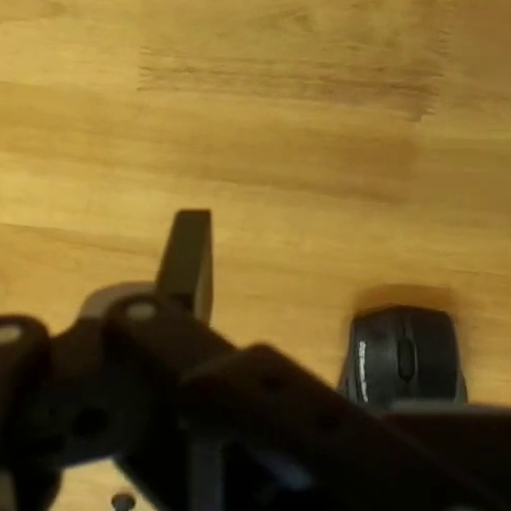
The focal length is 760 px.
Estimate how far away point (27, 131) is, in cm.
36.0
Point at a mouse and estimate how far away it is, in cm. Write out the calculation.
Position in the image: (403, 342)
Edges: (344, 362), (458, 351)
Size in pixels = sqrt((458 - 344)^2 + (362 - 351)^2) = 115 px
True size: about 5.9 cm
Distance from the camera = focal length * true size / size in pixels = 760 * 5.9 / 115 = 39.0 cm
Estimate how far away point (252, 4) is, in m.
0.330
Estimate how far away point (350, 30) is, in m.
0.334
